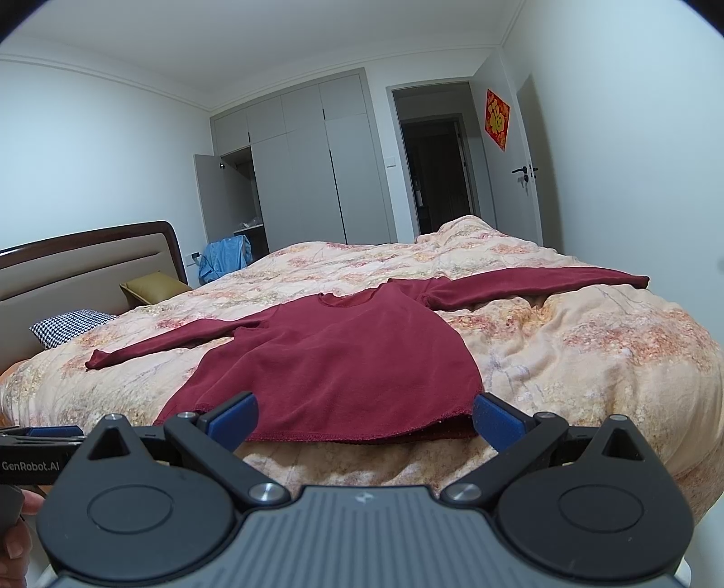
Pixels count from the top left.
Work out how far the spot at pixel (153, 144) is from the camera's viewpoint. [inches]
88.6 in.
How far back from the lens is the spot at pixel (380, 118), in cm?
284.1 cm.
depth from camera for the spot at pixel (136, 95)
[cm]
193.3 cm.
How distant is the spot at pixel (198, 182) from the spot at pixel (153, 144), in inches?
28.1 in.
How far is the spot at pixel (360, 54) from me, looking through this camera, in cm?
264.7 cm.
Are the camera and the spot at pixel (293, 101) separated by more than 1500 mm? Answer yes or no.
Yes.
